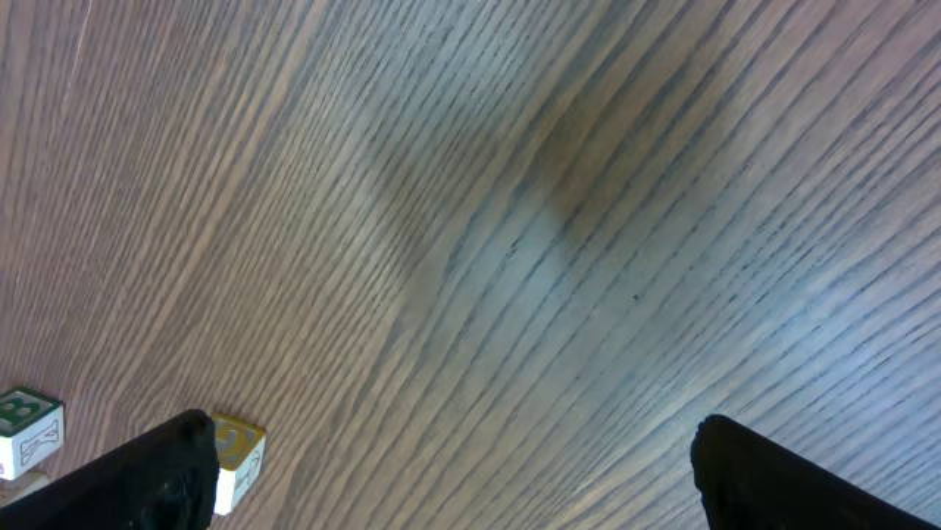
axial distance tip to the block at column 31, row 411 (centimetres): 12.7
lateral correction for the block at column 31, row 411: left
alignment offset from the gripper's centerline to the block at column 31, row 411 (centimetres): left 23.8, then down 10.9
